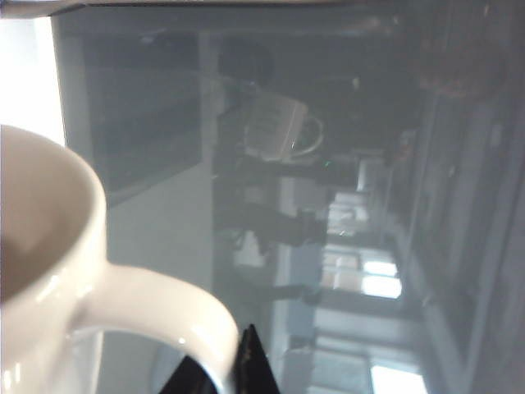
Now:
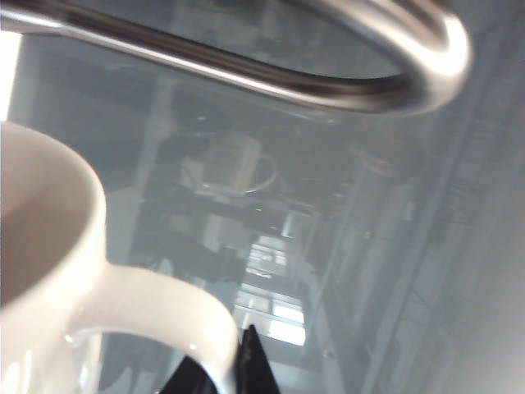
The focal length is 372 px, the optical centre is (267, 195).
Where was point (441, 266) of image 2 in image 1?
out of view
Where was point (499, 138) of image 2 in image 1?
out of view
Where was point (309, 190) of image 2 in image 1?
[380, 136]
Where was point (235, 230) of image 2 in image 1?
[309, 191]
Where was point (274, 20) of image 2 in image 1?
out of view
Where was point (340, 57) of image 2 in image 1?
out of view
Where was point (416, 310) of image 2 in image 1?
[521, 244]
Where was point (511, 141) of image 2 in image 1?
out of view
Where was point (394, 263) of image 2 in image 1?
[488, 197]
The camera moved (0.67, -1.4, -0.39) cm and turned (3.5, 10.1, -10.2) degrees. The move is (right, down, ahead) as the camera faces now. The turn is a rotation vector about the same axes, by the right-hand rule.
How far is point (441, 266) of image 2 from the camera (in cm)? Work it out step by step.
Match in image 1: out of view, so can't triangulate
Depth by eye ≈ 37.0 cm
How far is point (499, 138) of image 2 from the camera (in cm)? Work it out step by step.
Match in image 1: out of view, so can't triangulate
Depth by eye ≈ 33.5 cm
